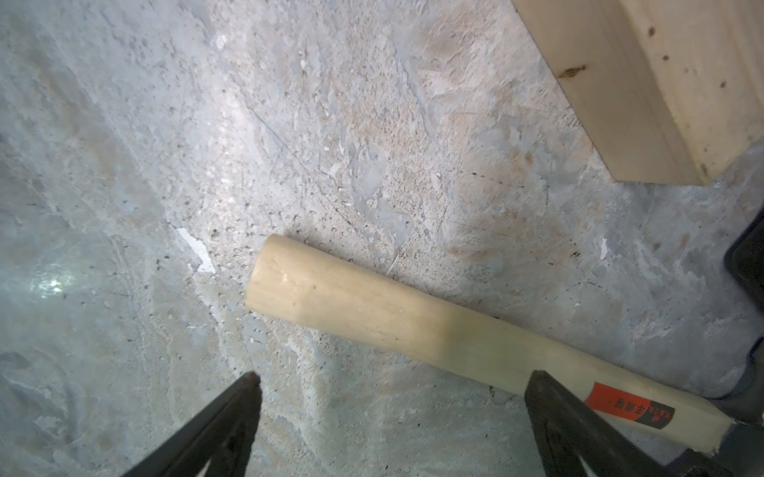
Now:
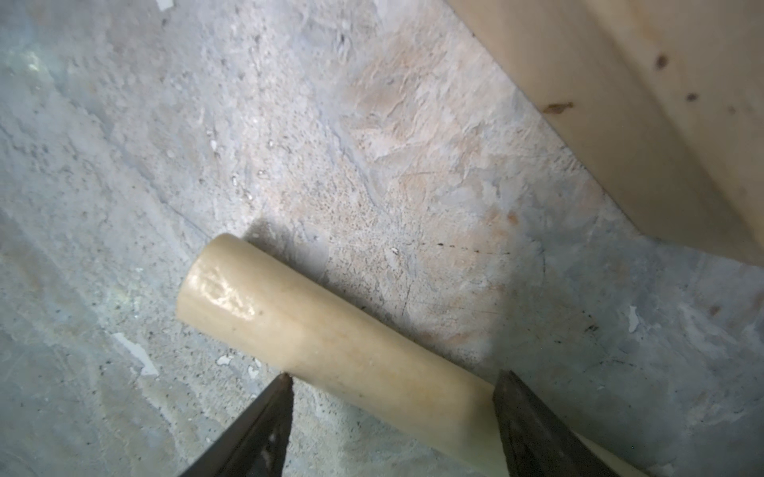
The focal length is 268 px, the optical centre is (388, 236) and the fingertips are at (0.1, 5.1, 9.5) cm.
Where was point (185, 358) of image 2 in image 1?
[244, 258]
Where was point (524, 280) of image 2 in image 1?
[532, 210]
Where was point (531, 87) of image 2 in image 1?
[553, 56]
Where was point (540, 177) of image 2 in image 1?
[551, 128]
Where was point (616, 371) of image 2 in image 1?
[589, 291]
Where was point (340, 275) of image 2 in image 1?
[392, 191]
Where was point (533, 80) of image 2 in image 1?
[557, 50]
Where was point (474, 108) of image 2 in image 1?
[510, 67]
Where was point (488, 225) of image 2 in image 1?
[511, 162]
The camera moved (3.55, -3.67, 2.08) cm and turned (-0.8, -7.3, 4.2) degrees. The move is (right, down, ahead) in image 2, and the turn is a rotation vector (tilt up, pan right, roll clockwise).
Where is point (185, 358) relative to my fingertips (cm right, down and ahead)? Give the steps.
Match in image 1: (244, 258)
Lens distortion: small
Corrected for the turn = (244, 258) rotated by (0.8, 7.3, -4.2) degrees = (287, 262)
Shift in x = 287 - 185 = 102 px
Pixels from centre = 287 - 388 = -101 px
Depth = (focal length * move right - pixels from centre * move ahead) / shift = (268 * 3.55 - (-101) * 2.08) / 102 = (951.4 - (-210.08)) / 102 = 1161.48 / 102 = 11.4 cm
Right of the camera ≈ -8.7 cm
Down from the camera ≈ 4.9 cm
From the fingertips = (right, down, depth) - fingertips = (-8.7, 4.9, 11.4) - (0.1, 5.1, 9.5) = (-8.8, -0.2, 1.9) cm
If I closed now, would that point be between the fingertips? no
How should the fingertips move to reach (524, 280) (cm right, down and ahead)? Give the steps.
Match in image 1: (532, 210)
Lens distortion: small
Corrected for the turn = (532, 210) rotated by (0.8, 7.3, -4.2) degrees = (577, 191)
Shift in y = 191 - 280 = -89 px
Pixels from centre = 191 - 236 = -45 px
Depth = (focal length * move down - pixels from centre * move ahead) / shift = (268 * (-3.67) - (-45) * 2.08) / (-89) = (-983.56 - (-93.6)) / (-89) = -889.96 / (-89) = 10.0 cm
Right of the camera = (x - centre x) * depth / focal length = (524 - 388) * 10.0 / 268 = 5.1 cm
Down from the camera = (y - centre y) * depth / focal length = (280 - 236) * 10.0 / 268 = 1.6 cm
From the fingertips = (right, down, depth) - fingertips = (5.1, 1.6, 10.0) - (0.1, 5.1, 9.5) = (5.0, -3.5, 0.5) cm
If I closed now, would that point be between the fingertips? no
